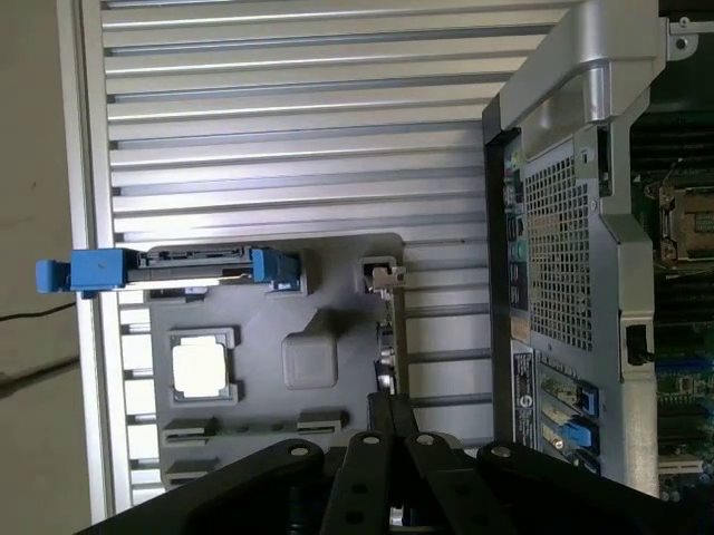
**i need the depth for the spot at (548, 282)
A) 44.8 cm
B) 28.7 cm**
B) 28.7 cm

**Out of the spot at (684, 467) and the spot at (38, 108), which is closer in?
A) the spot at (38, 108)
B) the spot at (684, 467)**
B) the spot at (684, 467)

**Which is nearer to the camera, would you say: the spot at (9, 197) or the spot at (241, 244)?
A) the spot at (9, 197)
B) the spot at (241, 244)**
B) the spot at (241, 244)

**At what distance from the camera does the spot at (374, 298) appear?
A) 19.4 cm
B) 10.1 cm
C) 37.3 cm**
C) 37.3 cm

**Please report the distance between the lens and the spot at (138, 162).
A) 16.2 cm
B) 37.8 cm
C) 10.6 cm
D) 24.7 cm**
B) 37.8 cm

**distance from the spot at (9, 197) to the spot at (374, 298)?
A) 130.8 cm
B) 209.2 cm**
A) 130.8 cm

